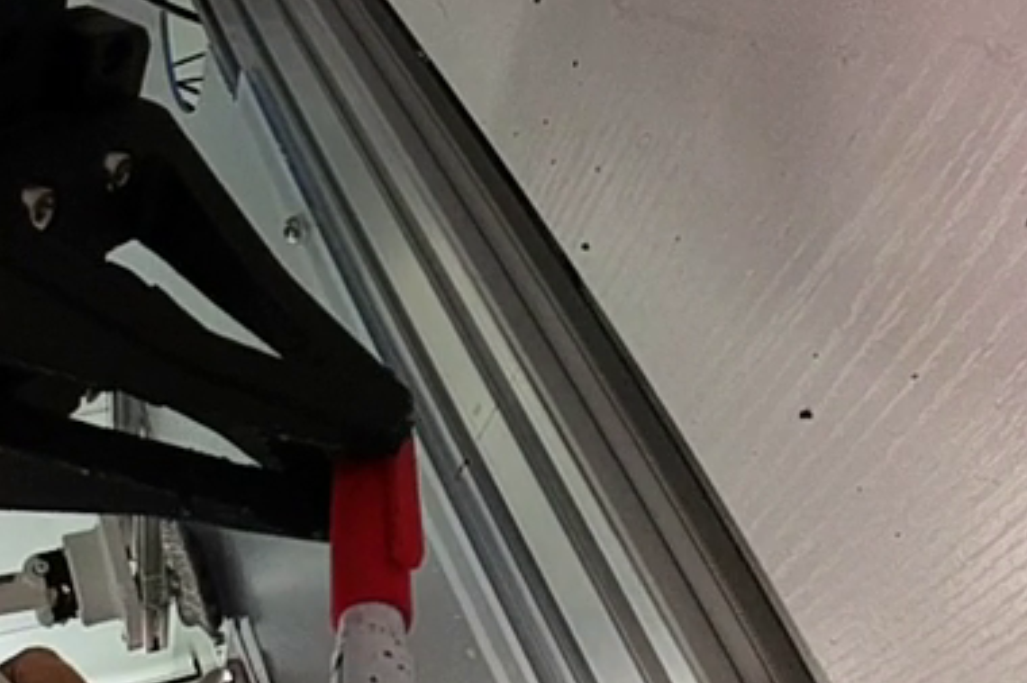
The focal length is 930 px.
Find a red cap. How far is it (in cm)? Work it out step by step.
Location: (379, 516)
Edge pixels: (330, 536), (422, 532)
Apparent size = √((422 - 330)² + (536 - 532)²) = 92 px
Physical size ≈ 1.3 cm
Depth = focal length · physical size / apparent size = 930 · 1.3 / 92 = 13.1 cm
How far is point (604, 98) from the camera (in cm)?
20.4
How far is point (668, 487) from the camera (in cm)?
20.7
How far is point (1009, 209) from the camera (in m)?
0.118
